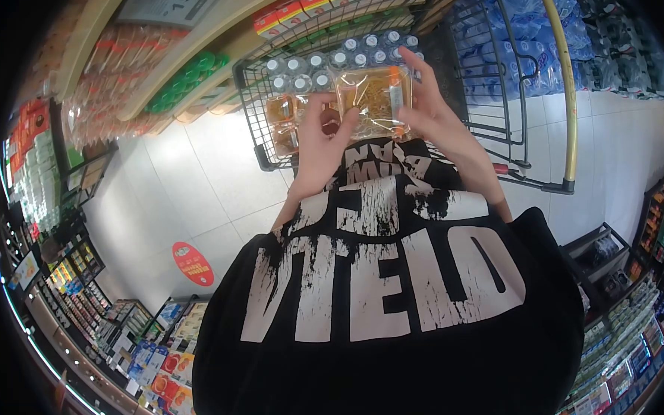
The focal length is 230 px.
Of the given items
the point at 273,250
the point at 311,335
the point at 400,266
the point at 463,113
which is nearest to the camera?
the point at 311,335

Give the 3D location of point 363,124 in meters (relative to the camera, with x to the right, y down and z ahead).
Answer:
(0.039, -0.107, 0.282)

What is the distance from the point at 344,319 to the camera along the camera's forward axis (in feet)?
0.595

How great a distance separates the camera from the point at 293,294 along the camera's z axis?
192 millimetres

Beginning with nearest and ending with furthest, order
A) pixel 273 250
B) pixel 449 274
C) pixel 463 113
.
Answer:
pixel 449 274 → pixel 273 250 → pixel 463 113

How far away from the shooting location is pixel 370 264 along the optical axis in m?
0.229

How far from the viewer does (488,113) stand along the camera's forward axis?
90.7 centimetres

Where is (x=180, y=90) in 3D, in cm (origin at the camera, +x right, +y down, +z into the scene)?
(-50.8, -38.6, 56.5)

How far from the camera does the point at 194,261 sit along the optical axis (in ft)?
6.625

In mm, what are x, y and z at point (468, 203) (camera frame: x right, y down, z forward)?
(159, -6, 237)

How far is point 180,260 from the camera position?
2.071 meters

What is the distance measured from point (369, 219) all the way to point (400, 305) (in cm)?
11.7

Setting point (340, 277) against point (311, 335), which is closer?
point (311, 335)

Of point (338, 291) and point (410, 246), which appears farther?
point (410, 246)

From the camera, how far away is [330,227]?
250 millimetres

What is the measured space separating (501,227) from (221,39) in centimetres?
95.4

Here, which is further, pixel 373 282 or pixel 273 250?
pixel 273 250

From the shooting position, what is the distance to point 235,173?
147.5 cm

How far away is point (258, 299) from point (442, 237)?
202mm

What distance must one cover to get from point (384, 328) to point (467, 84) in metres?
0.941

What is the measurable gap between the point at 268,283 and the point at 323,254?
0.241 feet

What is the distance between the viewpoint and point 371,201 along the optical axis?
283 millimetres

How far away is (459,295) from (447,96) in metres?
0.571
